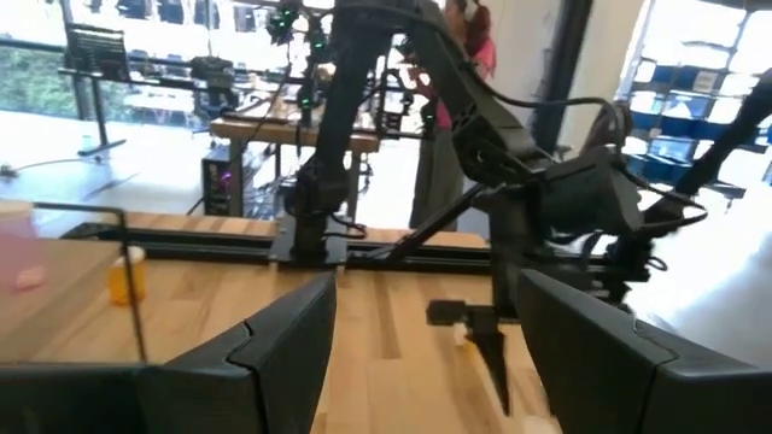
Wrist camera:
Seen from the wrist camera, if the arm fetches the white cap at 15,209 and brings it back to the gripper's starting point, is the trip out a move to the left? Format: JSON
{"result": "yes"}

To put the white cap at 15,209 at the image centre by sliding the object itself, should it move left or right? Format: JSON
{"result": "right"}

